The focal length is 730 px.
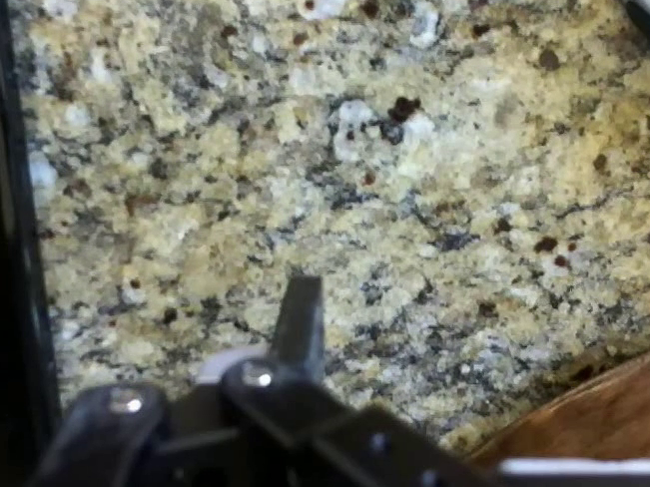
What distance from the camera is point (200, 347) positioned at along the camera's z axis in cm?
27.6

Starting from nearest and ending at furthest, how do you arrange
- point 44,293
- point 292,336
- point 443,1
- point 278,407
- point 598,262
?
point 278,407 → point 292,336 → point 443,1 → point 598,262 → point 44,293

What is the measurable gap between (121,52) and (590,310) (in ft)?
0.611

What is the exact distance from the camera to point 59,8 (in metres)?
0.245

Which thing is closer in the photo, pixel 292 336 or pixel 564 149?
pixel 292 336

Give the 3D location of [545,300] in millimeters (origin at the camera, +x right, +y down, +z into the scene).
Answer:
(80, 21, 260)

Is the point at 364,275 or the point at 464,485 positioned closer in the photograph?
the point at 464,485

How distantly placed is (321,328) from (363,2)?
0.429 feet

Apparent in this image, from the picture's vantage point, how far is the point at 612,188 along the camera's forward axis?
0.807 feet

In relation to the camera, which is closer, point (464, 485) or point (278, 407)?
point (464, 485)

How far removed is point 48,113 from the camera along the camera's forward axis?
25.6cm

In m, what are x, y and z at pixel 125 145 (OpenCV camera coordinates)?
(-0.068, -0.034, 0.257)

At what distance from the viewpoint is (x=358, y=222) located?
25.7 cm

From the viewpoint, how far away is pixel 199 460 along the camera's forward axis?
0.376ft

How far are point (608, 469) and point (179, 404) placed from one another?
65 millimetres

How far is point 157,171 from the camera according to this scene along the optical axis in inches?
10.17

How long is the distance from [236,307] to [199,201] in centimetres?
4.1

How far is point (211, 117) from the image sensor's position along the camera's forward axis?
25.1 centimetres

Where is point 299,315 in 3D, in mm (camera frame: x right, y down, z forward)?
(-5, 13, 138)

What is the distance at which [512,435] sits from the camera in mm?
265

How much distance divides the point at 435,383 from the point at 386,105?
10.5 cm

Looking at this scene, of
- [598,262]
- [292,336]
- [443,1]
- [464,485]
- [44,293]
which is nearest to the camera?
[464,485]

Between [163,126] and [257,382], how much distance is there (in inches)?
6.25
